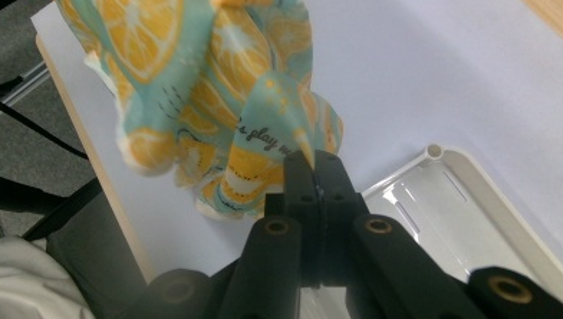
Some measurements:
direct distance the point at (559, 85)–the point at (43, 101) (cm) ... 150.4
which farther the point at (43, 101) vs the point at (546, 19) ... point at (43, 101)
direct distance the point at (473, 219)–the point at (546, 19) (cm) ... 23.0
